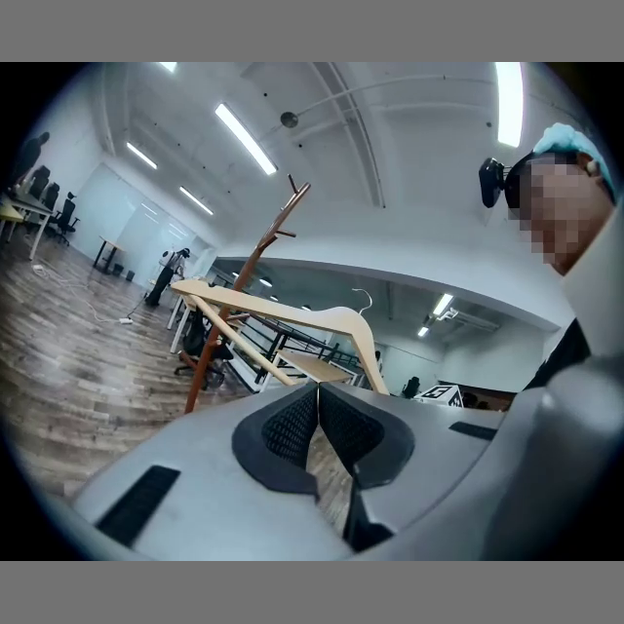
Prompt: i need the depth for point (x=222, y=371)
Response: approx. 6.5 ft

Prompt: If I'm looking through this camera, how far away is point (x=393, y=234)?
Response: approx. 5.8 ft

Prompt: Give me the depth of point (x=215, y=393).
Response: approx. 4.6 ft

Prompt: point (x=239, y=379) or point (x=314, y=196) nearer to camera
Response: point (x=239, y=379)

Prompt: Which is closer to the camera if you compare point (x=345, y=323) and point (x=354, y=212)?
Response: point (x=345, y=323)

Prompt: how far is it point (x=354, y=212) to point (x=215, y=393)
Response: approx. 11.1 ft

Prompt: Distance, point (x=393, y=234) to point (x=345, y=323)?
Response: approx. 7.0 ft

